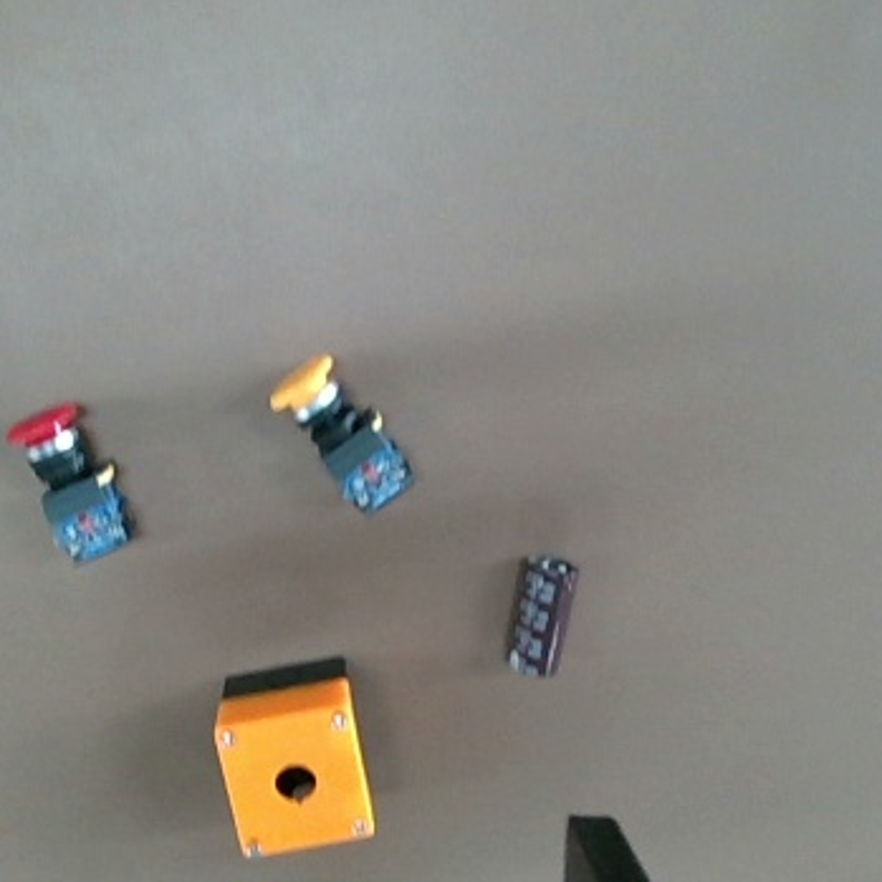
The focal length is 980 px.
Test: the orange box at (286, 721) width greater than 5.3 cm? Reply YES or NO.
YES

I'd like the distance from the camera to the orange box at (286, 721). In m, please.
About 0.500 m

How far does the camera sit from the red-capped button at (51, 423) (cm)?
About 49.6 cm

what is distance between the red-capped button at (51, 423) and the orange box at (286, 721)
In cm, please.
About 19.3 cm

